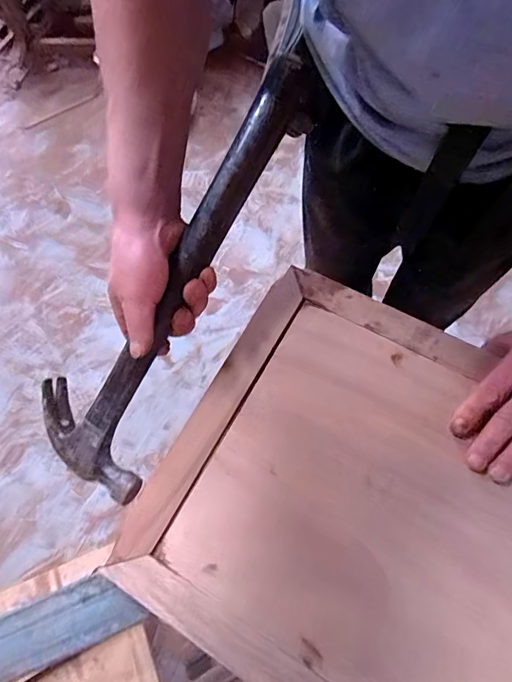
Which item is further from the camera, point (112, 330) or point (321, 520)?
point (112, 330)

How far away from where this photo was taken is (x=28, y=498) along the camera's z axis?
1.093m

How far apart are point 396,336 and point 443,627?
9.67 inches

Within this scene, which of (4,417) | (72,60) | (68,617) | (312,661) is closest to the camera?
(312,661)

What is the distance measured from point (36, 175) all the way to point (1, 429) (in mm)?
837

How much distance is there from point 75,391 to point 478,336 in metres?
1.122

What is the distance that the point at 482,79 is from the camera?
28.3 cm

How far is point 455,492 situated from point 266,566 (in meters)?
0.174

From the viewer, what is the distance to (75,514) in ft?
3.539

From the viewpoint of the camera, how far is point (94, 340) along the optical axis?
123.0 cm

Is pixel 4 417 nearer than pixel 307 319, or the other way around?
pixel 307 319

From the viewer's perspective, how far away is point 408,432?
38.3cm

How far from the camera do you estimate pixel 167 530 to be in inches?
14.63

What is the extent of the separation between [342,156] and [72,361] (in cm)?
98.8

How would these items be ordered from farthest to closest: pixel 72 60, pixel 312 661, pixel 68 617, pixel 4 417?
pixel 72 60, pixel 4 417, pixel 68 617, pixel 312 661

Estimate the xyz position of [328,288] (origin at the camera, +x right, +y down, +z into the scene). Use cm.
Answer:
(7.3, -5.2, 43.4)

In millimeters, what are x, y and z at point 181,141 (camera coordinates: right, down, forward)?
(-65, -174, 375)

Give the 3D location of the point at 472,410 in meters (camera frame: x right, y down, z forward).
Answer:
(0.188, 0.061, 0.374)

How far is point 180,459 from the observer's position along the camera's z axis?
391 millimetres

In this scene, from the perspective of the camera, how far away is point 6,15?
1540 mm

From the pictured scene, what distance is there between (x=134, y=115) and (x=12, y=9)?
1.750 metres

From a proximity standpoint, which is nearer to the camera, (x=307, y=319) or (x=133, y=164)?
(x=133, y=164)

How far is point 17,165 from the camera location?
56.65 inches
